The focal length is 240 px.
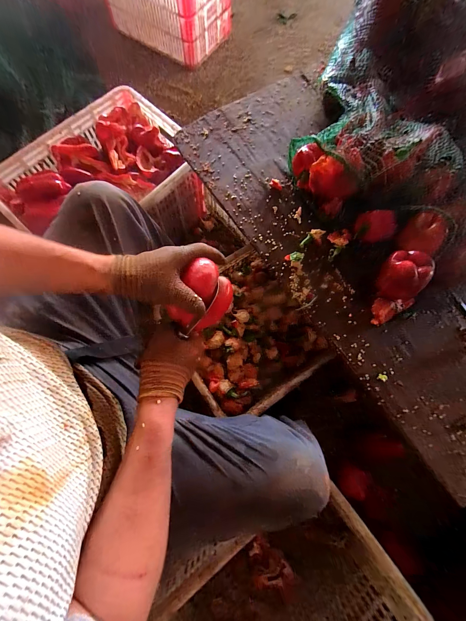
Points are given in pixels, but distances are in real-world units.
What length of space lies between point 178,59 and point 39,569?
160.6 centimetres

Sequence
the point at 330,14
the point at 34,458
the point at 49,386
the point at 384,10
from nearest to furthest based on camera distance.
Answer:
the point at 34,458
the point at 49,386
the point at 384,10
the point at 330,14

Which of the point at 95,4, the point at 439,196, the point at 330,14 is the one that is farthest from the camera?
the point at 330,14

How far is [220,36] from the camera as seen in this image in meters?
1.109

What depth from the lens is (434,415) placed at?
486 mm

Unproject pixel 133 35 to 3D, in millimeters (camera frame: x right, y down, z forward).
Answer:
(-451, -1244, 1099)

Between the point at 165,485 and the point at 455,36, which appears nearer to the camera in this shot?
the point at 165,485

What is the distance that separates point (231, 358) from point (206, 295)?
12.39 inches

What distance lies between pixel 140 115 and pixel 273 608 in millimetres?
1497

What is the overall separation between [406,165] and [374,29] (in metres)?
0.359

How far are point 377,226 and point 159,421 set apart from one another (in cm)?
57.4

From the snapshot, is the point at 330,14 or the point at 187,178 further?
the point at 330,14

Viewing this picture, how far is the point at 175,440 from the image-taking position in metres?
0.402

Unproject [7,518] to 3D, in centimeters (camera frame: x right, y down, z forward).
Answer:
(-15.7, 14.5, 16.9)

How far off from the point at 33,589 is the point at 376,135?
76.4 centimetres

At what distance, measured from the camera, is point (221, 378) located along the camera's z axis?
61.4 centimetres

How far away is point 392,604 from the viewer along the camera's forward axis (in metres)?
0.542

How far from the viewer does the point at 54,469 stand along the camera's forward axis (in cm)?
21.9

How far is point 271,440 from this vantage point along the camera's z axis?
0.381 meters

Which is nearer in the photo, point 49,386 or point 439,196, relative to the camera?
point 49,386

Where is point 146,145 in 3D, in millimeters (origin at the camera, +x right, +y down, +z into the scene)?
(-248, -476, 701)

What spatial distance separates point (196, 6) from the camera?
3.158 feet

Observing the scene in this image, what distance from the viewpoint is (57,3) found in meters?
1.105
